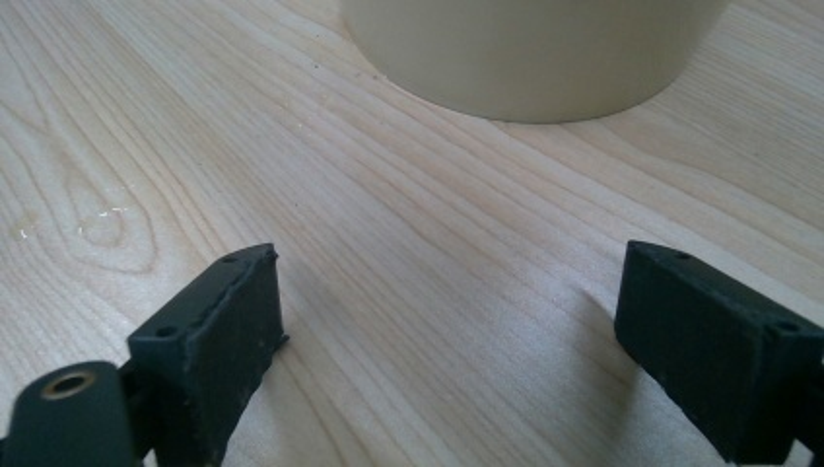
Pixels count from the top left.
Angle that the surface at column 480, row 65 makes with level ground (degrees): 87 deg
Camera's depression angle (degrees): 61 deg
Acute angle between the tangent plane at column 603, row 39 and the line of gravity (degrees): 4 deg
